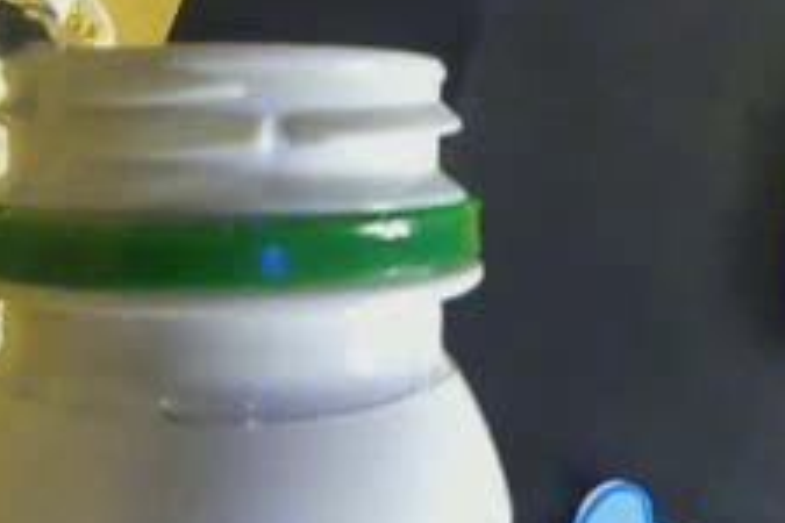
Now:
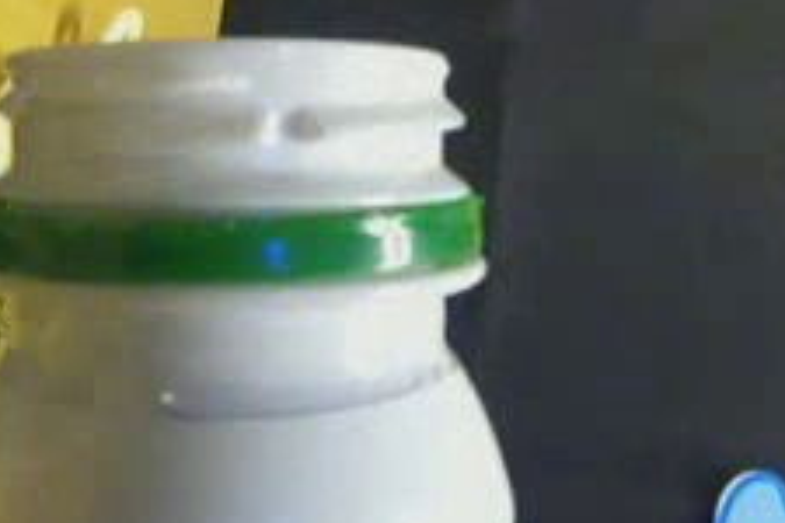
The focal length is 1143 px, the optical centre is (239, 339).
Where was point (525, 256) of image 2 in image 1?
hidden
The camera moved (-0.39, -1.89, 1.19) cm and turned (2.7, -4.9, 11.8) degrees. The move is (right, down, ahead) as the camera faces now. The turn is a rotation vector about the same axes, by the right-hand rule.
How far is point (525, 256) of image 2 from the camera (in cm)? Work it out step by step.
Same point in image 1: hidden, so can't triangulate
Depth: about 75.0 cm
